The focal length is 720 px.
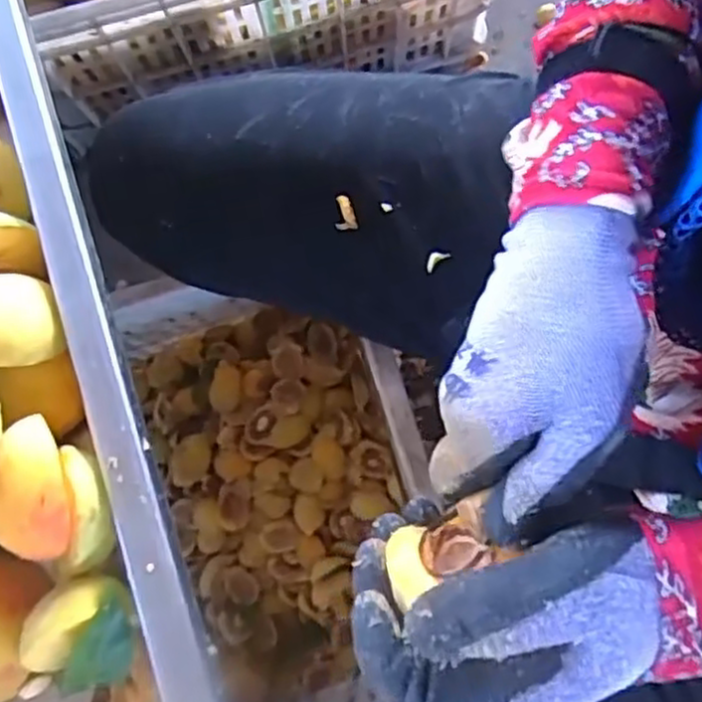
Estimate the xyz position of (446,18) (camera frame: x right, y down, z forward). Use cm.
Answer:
(9.9, -34.5, 70.2)

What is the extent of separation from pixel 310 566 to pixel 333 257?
280 mm

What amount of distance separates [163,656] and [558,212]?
254 millimetres

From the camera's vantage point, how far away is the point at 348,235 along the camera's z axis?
0.45 metres

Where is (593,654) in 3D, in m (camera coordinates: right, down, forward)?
(0.083, 0.101, 0.274)

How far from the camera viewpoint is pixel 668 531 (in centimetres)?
29.7

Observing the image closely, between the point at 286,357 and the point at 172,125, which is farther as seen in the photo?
the point at 286,357

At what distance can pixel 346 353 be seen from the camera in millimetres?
618

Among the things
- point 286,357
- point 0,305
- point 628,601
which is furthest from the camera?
point 286,357

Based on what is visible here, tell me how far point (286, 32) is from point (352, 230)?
313 mm

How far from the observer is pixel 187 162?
45.4 cm

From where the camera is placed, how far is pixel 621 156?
285mm

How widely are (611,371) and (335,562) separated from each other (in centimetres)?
37.6

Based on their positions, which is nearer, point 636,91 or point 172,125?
point 636,91

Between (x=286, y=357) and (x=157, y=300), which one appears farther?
(x=286, y=357)

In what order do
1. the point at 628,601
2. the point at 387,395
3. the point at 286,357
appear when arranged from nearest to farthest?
the point at 628,601 < the point at 387,395 < the point at 286,357

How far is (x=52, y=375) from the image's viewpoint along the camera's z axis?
0.37 m

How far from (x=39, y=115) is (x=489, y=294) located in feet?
0.84

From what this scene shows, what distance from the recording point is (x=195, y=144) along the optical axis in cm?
45.2

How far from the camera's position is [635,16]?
11.76 inches

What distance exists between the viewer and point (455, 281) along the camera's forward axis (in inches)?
17.59

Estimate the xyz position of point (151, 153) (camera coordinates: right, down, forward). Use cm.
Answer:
(-13.2, -13.1, 45.6)

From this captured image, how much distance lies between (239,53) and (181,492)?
406 mm
